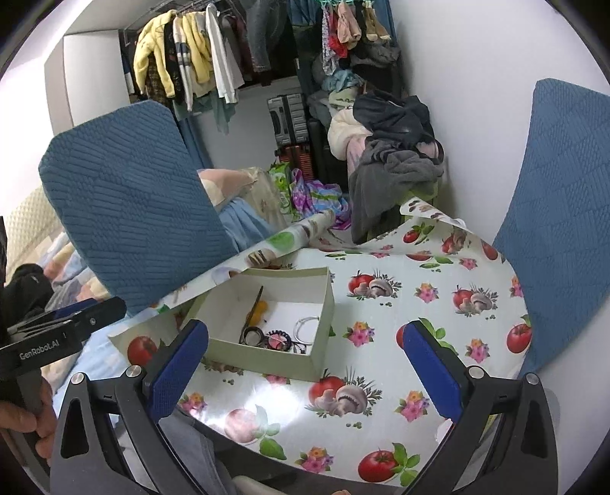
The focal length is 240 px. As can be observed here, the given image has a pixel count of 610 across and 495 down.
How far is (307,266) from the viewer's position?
59.8cm

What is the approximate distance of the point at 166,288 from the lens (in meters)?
0.408

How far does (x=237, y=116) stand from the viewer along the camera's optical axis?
204.8 cm

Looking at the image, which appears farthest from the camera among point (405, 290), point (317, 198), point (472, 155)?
point (317, 198)

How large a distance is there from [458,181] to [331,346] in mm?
885

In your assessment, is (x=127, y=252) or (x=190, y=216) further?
(x=190, y=216)

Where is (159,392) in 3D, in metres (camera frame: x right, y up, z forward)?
(-0.052, -0.050, 0.063)

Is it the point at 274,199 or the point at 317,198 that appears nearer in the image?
the point at 274,199

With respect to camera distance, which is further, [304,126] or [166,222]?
[304,126]

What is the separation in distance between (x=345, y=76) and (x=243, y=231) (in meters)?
1.301

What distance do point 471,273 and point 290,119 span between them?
5.101ft

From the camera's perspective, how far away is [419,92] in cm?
102.0

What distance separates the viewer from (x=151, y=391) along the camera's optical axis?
0.192 ft

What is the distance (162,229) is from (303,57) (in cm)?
157.3

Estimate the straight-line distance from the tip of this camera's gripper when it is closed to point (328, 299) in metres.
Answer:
0.280

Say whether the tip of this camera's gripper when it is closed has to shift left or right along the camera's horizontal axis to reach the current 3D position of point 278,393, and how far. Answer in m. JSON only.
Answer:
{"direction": "left", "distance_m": 0.044}

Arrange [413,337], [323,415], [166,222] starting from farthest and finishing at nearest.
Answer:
[166,222]
[323,415]
[413,337]

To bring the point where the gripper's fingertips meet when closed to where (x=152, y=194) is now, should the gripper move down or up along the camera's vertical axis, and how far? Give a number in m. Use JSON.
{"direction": "up", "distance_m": 0.155}

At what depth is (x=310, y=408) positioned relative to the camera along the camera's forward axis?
0.326m

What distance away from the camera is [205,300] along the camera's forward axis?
0.440 meters

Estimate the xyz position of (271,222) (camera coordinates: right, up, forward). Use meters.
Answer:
(-0.141, 0.144, 1.043)

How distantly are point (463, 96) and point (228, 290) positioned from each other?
3.384ft

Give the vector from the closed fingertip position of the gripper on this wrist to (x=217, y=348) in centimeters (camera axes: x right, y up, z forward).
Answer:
(-14.8, -12.7, 23.4)

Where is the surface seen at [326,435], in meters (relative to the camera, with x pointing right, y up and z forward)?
(0.038, -0.289, 0.291)

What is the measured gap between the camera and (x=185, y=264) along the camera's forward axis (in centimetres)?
46.8

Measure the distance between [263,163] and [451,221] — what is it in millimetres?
2237

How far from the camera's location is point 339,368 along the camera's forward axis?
37.3cm
